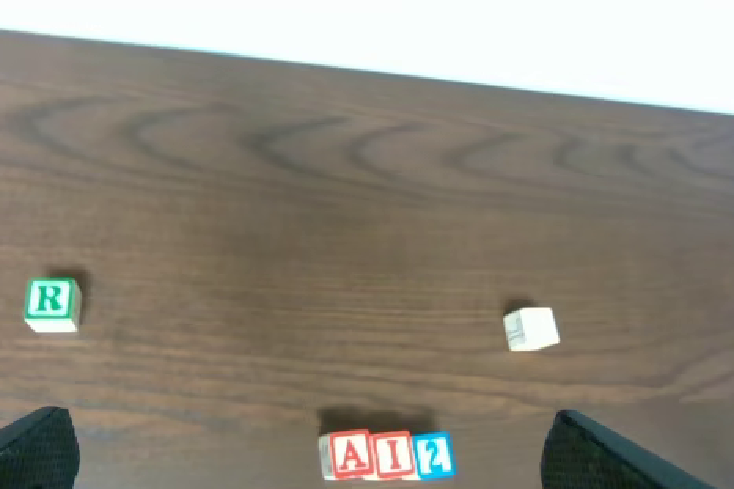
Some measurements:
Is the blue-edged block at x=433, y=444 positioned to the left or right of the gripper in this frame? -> Right
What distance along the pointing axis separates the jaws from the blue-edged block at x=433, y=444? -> Approximately 19.9 centimetres
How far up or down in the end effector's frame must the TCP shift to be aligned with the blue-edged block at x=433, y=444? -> 21.1 centimetres down
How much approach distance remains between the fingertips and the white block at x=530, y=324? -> Approximately 28.6 centimetres
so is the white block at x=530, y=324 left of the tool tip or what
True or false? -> False
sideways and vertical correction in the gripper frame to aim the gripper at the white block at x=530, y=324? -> 18.8 centimetres right; 16.7 centimetres down
